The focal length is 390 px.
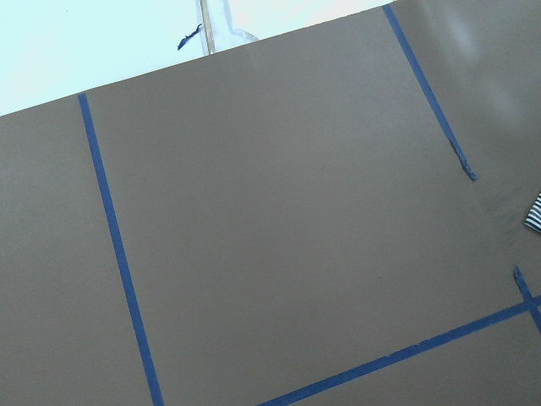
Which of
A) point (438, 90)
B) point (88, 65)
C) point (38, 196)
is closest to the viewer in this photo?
point (38, 196)

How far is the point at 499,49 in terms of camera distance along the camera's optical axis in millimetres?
498

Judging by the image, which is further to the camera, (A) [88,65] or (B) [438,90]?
(A) [88,65]

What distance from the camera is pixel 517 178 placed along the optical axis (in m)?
0.456

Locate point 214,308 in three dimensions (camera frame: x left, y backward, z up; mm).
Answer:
(60, -414, -109)

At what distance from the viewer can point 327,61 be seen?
0.491 m

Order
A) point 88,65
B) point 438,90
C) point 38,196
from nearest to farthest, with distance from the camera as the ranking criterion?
point 38,196, point 438,90, point 88,65

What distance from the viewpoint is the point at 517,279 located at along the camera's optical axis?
1.398ft

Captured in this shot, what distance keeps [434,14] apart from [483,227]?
0.281m

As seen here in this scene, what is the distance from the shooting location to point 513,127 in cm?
47.1

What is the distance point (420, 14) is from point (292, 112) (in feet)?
0.716

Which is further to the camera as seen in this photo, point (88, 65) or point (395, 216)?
point (88, 65)

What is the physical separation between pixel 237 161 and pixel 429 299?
0.260 m

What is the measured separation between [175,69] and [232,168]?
0.486ft

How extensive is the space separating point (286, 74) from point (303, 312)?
28.3 centimetres

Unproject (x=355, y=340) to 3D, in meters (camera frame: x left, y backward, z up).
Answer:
(-0.088, -0.408, -0.140)

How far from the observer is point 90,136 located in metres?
0.462

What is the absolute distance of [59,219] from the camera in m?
0.437

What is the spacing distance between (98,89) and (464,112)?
0.445 meters

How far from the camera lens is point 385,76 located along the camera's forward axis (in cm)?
48.6

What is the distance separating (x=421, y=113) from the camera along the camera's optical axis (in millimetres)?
474

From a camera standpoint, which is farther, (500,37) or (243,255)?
(500,37)

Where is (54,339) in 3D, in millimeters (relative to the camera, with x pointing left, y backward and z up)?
(223, -404, -139)
